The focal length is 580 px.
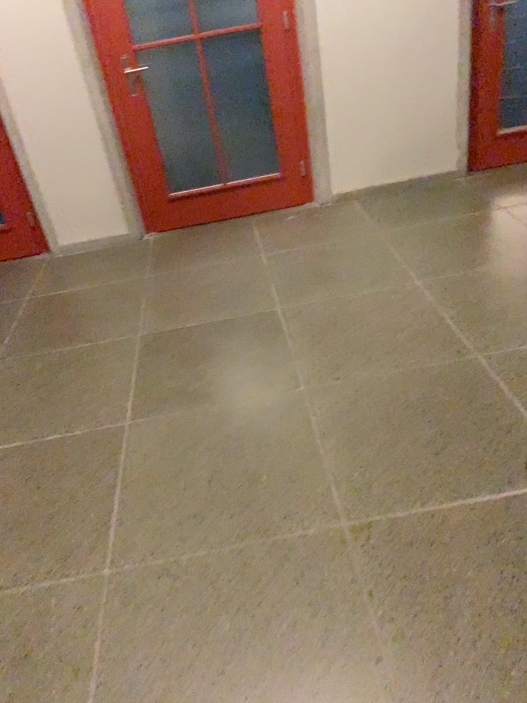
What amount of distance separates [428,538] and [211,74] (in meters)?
3.03

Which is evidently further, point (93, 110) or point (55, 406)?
point (93, 110)

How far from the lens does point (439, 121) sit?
12.3 ft

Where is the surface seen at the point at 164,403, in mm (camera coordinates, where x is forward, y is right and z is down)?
(2303, -385, 236)

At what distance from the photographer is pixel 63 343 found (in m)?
2.86

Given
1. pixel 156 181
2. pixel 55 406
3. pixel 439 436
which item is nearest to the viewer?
pixel 439 436

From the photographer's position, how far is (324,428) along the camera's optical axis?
2047 mm

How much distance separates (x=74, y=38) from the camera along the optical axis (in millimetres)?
3281

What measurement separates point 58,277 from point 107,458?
1.88m

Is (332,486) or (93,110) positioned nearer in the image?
(332,486)

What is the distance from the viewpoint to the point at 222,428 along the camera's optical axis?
2.12 metres

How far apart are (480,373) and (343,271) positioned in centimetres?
108

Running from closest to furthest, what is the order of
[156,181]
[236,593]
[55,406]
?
[236,593], [55,406], [156,181]

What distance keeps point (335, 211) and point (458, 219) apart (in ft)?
2.60

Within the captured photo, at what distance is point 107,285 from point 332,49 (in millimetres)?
1940

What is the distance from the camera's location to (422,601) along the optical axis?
145 cm

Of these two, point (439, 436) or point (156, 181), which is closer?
point (439, 436)

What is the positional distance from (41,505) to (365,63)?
3.08m

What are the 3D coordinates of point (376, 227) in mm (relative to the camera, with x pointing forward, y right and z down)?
(3488, 681, -693)

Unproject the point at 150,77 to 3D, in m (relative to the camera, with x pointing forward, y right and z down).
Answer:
(3.52, -0.67, -1.61)

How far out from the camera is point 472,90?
3.70 metres

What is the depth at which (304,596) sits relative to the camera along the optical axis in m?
1.51

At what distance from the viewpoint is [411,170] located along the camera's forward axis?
3.92 metres
